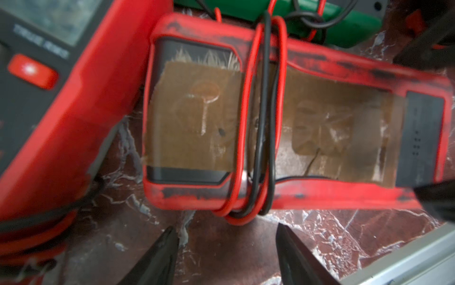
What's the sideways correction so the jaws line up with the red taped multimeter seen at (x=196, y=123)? left 0.5 in
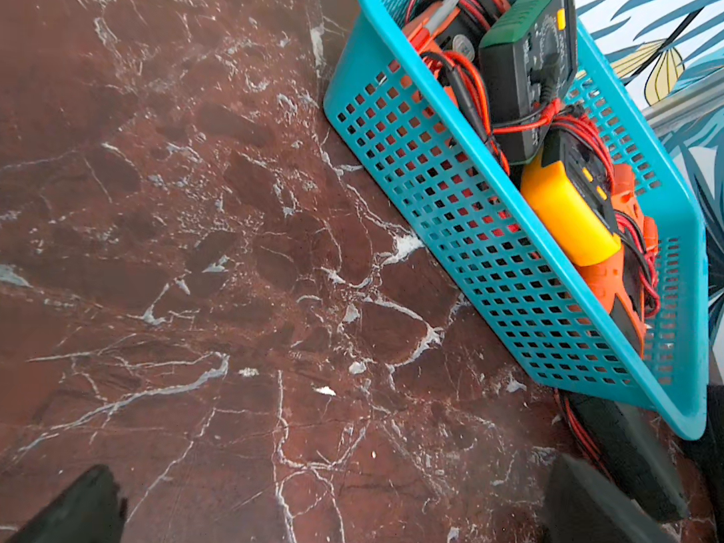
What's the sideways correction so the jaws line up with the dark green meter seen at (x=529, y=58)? right 4.6 in
